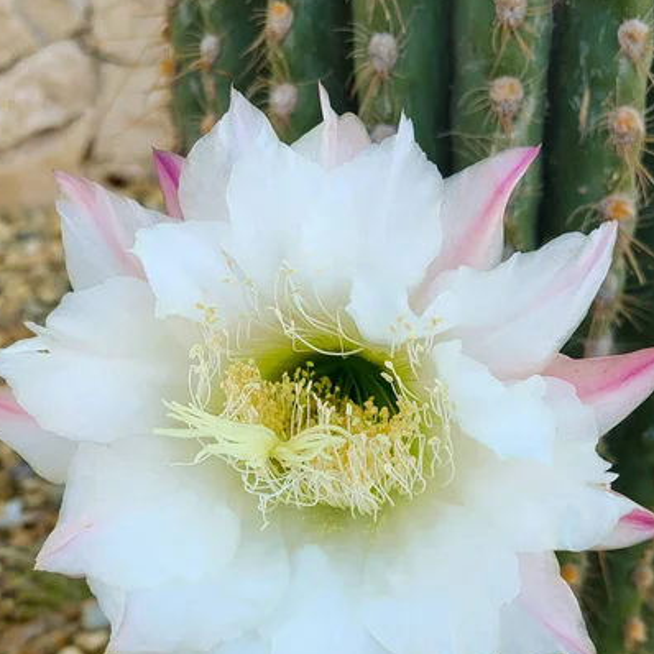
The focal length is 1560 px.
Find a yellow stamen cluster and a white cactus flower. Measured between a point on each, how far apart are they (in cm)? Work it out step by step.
Yellow stamen cluster: pixel (317, 439), depth ≈ 37.3 cm
White cactus flower: pixel (324, 434), depth ≈ 37.2 cm
Offset across the image ≈ 0.2 cm
Depth offset = 37.3 - 37.2 = 0.1 cm
Straight-line distance = √(offset across the image² + depth offset²) = √(0.2² + 0.1²) = 0.2 cm
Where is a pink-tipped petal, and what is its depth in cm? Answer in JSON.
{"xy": [529, 301], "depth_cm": 34.1}
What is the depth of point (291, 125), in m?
0.408
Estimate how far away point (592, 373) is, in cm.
35.6
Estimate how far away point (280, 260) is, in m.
0.353
